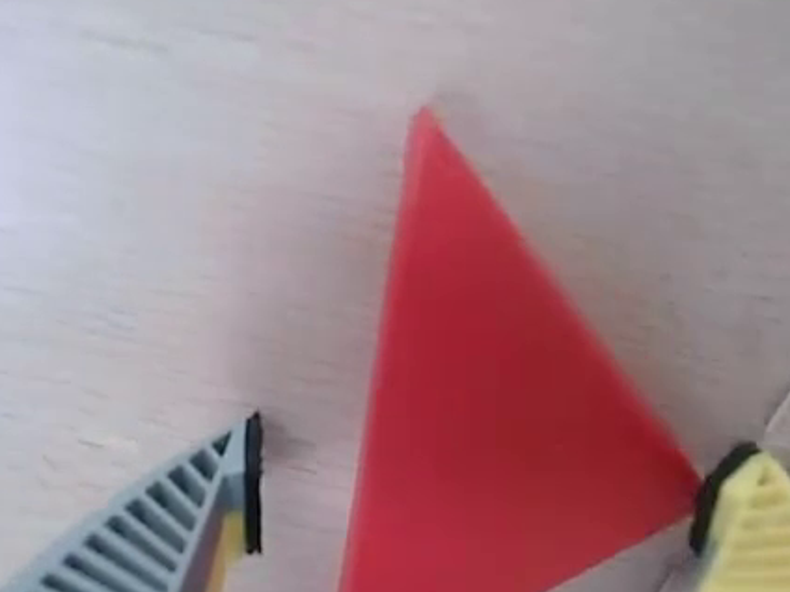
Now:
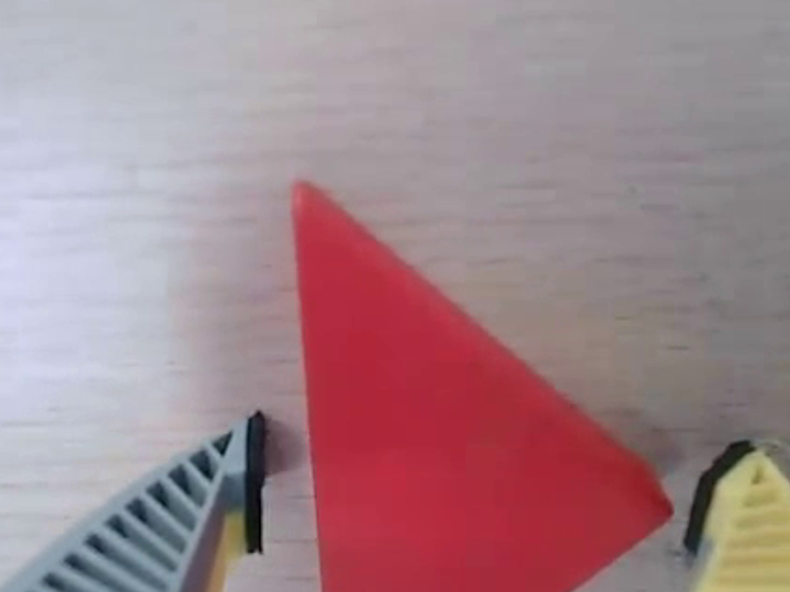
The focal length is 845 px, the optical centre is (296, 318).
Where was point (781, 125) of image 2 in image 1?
[781, 161]
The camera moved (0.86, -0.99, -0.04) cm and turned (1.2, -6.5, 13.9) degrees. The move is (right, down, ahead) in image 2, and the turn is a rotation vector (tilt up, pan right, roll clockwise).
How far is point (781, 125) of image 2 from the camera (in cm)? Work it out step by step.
In image 1: (781, 161)
Lens distortion: small
With the camera's turn undone = (781, 161) rotated by (-1.2, 6.5, -13.9) degrees = (859, 37)
Shift in y = 37 - 125 = -88 px
Pixels from centre = 37 - 318 = -281 px
Depth = (focal length * move down - pixels from centre * move ahead) / shift = (845 * (-0.99) - (-281) * (-0.04)) / (-88) = (-836.55 - 11.24) / (-88) = -847.79 / (-88) = 9.6 cm
